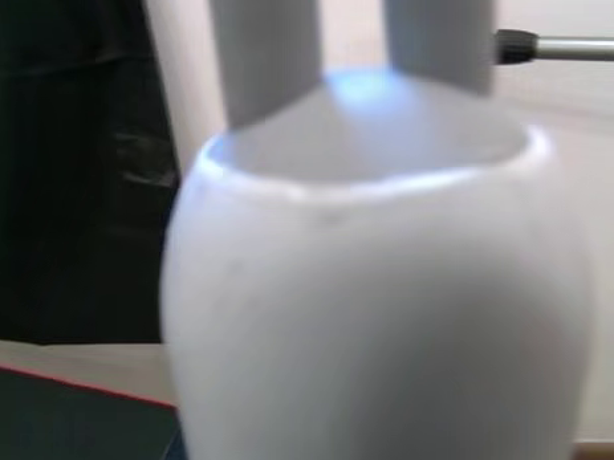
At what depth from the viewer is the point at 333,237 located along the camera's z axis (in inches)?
2.95

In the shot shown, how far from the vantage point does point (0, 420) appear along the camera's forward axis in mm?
513

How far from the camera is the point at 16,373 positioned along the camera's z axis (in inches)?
21.99

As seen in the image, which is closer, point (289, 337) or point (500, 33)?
point (289, 337)

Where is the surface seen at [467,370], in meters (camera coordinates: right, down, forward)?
(0.019, 0.017, 0.066)

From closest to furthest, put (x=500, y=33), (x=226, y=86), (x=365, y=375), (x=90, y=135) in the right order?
(x=365, y=375) → (x=226, y=86) → (x=500, y=33) → (x=90, y=135)

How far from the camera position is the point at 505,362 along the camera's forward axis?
7.1cm

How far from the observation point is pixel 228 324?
6.8cm

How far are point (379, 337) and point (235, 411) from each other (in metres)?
0.021

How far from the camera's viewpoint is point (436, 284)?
0.067 m

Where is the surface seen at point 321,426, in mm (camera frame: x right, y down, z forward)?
(2, 23, 63)

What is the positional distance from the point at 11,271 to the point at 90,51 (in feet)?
1.004

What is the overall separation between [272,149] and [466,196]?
41 millimetres

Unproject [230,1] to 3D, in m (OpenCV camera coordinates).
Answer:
(-0.013, -0.038, 0.089)

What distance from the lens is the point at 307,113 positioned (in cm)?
11.8

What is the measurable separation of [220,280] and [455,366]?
33mm

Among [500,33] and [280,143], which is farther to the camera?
[500,33]

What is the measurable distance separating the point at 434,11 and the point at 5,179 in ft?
1.837

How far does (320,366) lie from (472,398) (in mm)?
19

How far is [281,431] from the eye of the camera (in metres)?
0.065

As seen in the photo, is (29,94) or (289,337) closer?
(289,337)

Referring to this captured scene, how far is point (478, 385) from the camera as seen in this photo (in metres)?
0.067

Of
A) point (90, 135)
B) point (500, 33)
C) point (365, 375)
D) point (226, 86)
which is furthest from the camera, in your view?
point (90, 135)
